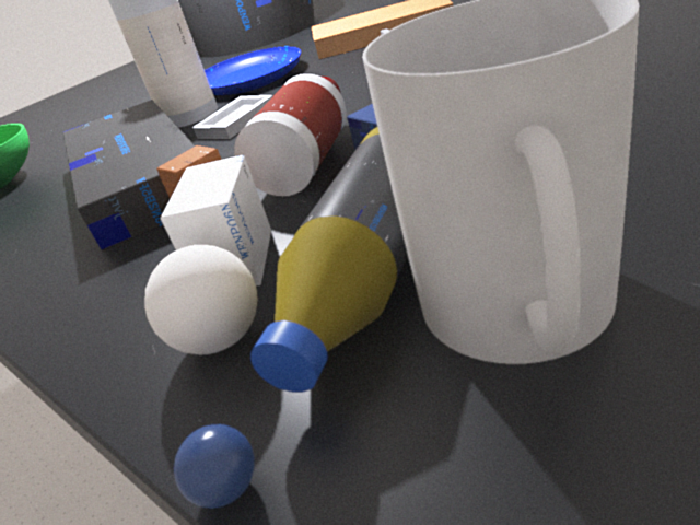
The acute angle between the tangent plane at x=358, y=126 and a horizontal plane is 90 degrees.
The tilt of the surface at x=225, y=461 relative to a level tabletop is 50 degrees.
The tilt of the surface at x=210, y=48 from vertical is 11 degrees.
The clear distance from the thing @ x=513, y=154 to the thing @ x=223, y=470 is 9.9 cm.
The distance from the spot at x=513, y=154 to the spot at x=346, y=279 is 9.6 cm.
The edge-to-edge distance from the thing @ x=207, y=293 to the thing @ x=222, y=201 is 1.5 cm.
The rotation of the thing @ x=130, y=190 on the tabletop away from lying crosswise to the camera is 62 degrees.
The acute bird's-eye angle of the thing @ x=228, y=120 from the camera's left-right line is 60 degrees.
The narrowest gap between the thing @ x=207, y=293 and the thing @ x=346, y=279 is 1.4 cm.
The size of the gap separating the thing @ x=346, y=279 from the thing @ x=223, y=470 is 2.6 cm.
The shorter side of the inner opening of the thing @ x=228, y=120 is 3.7 cm.
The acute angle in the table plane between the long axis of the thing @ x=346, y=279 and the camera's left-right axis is 70 degrees.
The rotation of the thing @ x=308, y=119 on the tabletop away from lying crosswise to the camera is 76 degrees.
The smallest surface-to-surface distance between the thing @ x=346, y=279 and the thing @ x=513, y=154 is 0.6 cm.
